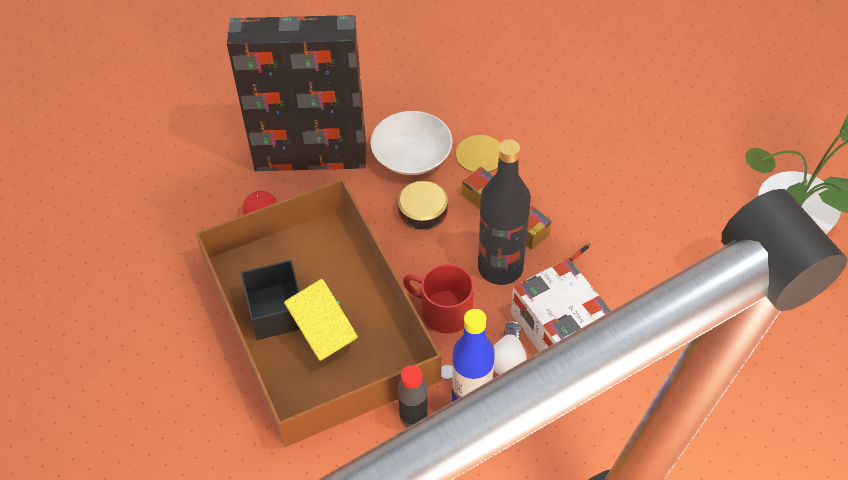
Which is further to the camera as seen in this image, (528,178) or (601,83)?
(601,83)

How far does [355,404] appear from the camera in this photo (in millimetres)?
1622

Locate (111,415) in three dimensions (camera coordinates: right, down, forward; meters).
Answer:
(-0.476, 0.267, 1.661)

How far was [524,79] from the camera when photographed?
2062 mm

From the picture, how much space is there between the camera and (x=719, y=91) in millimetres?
2036

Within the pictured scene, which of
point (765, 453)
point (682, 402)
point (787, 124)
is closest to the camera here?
point (682, 402)

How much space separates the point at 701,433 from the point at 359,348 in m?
0.537

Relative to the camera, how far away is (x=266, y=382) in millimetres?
1687

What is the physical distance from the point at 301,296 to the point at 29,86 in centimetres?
78.6

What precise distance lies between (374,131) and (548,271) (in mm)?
437

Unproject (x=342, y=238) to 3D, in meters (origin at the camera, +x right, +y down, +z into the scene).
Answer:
(-0.138, -0.003, 1.847)

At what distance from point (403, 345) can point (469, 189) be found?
312 millimetres

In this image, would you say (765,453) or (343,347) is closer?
(765,453)

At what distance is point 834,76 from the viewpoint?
2055 millimetres

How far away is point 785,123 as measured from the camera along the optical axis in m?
1.988

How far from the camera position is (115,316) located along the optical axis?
1765 millimetres

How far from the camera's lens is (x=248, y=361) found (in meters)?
1.687

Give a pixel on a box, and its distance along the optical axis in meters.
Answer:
[299,91], 1.777 meters
